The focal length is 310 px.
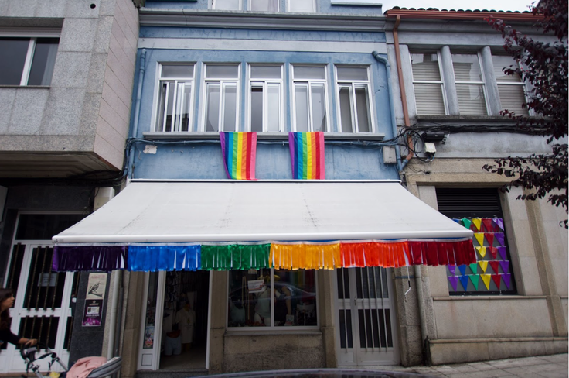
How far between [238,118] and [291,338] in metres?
5.01

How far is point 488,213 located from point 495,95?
299 cm

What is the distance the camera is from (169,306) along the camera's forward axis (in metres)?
7.21

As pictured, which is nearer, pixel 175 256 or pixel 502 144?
pixel 175 256

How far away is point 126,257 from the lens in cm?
421

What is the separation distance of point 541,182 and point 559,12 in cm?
234

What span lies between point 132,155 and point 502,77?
9504 mm

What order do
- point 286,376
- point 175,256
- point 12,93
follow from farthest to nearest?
point 12,93 → point 175,256 → point 286,376

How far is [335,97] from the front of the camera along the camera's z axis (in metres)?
7.65

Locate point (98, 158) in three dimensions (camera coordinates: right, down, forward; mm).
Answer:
(-3492, -574, 5785)

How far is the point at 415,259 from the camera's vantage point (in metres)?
4.36

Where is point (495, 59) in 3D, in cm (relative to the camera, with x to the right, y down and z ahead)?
(563, -346, 823)

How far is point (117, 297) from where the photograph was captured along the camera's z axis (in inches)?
246

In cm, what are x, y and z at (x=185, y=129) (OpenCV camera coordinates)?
(-239, -142, 742)

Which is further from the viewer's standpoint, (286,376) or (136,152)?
(136,152)

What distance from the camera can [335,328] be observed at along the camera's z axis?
6.55 metres

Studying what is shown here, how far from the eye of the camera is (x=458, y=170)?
7.10m

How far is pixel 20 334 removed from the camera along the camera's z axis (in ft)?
20.7

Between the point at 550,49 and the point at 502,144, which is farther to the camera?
the point at 502,144

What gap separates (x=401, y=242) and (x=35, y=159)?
6.65 m

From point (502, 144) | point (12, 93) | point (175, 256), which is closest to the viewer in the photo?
point (175, 256)

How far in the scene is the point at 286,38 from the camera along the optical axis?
784 cm

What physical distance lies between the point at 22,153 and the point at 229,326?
519 centimetres
